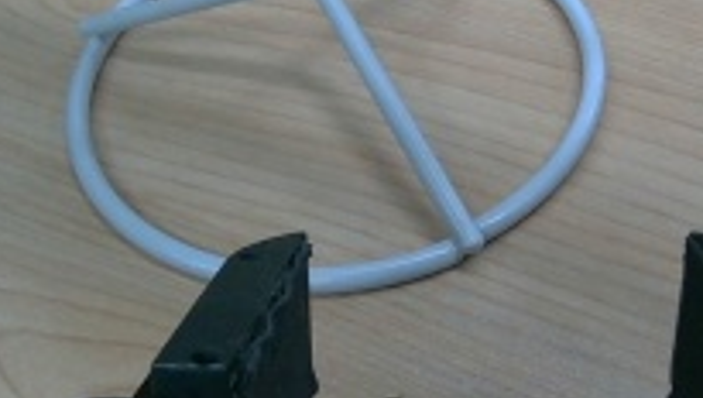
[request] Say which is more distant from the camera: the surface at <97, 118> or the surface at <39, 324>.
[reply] The surface at <97, 118>
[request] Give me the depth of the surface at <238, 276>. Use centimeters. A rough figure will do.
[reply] 9 cm
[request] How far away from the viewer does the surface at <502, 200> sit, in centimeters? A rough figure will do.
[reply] 16 cm
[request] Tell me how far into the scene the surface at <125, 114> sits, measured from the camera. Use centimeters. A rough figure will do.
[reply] 19 cm
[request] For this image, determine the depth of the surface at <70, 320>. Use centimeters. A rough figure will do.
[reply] 16 cm
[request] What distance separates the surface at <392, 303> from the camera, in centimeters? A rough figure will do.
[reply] 15 cm
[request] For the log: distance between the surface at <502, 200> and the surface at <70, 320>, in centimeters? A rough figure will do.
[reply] 9 cm
